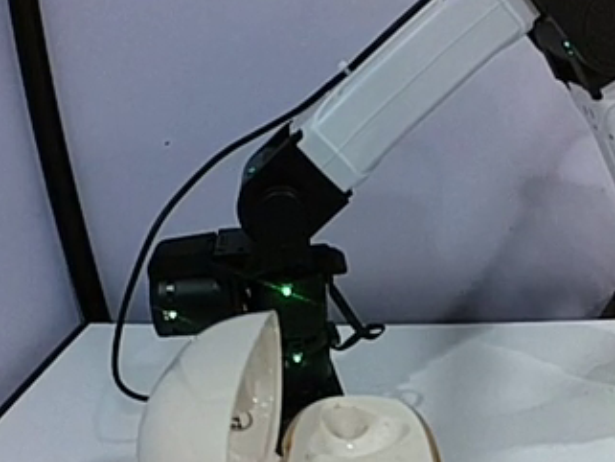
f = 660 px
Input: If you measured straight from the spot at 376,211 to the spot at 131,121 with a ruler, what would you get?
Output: Around 0.337 metres
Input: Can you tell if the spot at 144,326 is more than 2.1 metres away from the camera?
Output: No
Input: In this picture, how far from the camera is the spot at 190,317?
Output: Around 0.458 metres
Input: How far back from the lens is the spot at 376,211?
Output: Around 0.806 metres
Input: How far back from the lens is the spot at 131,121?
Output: Around 0.829 metres
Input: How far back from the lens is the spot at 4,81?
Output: Around 0.776 metres
